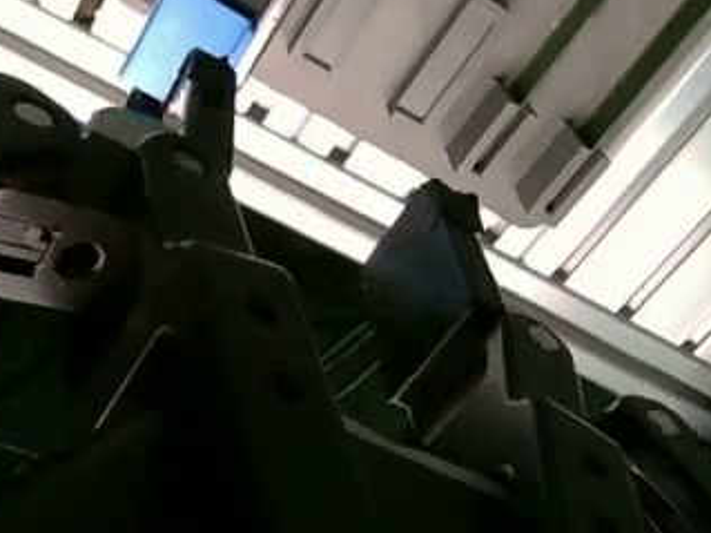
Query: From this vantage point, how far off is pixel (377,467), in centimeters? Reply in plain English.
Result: The distance from the camera to pixel (377,467) is 8.9 cm.
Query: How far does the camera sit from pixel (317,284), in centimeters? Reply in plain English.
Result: From where the picture was taken, pixel (317,284) is about 146.3 cm away.
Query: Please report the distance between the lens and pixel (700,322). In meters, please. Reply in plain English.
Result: The depth of pixel (700,322) is 0.438 m.
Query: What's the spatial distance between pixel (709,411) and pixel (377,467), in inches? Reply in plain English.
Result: The segment joining pixel (709,411) and pixel (377,467) has a length of 16.7 in.
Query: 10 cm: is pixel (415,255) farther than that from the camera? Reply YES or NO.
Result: YES.
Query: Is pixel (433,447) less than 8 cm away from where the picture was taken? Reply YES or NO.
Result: NO.
